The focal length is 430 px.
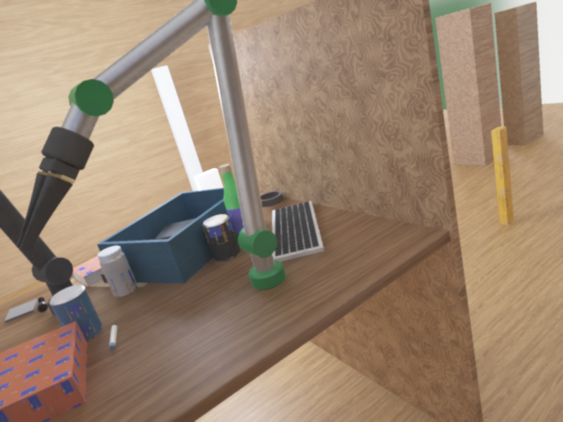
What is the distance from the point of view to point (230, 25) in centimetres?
82.3

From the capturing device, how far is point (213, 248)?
113.7cm

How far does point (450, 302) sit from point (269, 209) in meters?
0.639

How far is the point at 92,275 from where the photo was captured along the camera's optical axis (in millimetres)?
1229

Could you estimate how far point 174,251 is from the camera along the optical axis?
1.058 meters

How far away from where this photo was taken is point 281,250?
3.537 ft

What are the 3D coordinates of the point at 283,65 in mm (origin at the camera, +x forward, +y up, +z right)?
(1230, 418, 7)

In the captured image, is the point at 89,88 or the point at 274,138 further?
the point at 274,138

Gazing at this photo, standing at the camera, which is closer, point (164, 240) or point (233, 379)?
point (233, 379)

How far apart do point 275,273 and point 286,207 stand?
453 mm

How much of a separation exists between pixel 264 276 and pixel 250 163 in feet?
0.809

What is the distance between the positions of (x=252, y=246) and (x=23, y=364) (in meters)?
0.481

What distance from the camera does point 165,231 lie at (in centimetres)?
131.0

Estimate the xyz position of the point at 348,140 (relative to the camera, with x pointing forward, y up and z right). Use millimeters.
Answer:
(1137, 187, 178)

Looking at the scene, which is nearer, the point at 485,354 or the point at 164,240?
the point at 164,240

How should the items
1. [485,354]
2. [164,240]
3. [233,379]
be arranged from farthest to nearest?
[485,354] > [164,240] > [233,379]

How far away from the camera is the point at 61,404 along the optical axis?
72.7 cm

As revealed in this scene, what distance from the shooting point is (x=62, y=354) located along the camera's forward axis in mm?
799

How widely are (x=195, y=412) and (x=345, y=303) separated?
32.9cm

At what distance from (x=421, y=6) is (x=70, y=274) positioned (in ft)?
3.334

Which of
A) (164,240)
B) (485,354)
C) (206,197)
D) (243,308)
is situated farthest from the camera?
(485,354)

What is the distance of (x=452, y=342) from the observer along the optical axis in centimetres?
112.5

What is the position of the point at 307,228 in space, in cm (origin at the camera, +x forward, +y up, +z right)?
(117.0, -4.7, 7.0)
